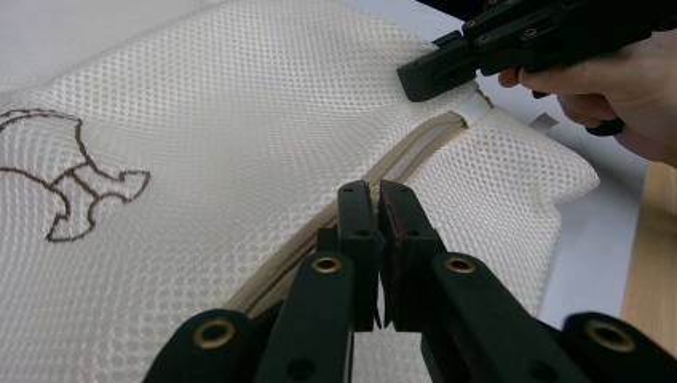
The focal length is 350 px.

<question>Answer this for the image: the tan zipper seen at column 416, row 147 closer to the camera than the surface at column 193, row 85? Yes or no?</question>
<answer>yes</answer>
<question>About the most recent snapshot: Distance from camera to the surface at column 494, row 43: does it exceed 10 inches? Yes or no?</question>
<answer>no</answer>
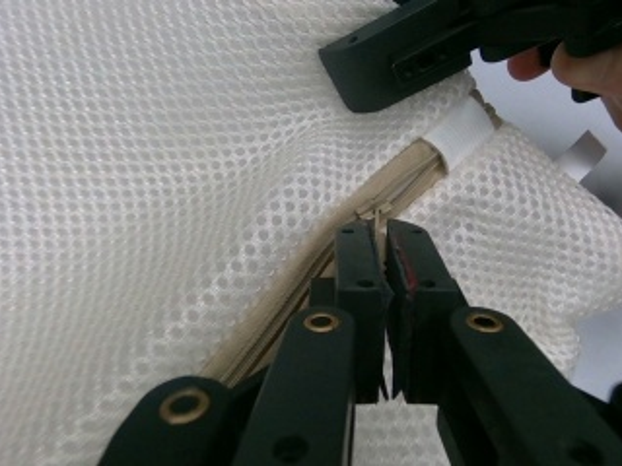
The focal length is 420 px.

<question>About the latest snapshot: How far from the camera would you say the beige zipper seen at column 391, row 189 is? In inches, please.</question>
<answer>5.4</answer>
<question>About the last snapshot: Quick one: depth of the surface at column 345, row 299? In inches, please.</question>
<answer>3.0</answer>
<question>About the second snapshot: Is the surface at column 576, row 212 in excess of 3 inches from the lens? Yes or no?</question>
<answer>yes</answer>
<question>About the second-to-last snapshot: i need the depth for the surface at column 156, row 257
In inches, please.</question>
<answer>5.3</answer>
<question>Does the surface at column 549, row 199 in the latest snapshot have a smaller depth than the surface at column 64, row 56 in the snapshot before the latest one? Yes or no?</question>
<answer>yes</answer>
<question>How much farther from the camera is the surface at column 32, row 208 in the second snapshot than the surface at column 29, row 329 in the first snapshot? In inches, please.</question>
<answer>1.0</answer>
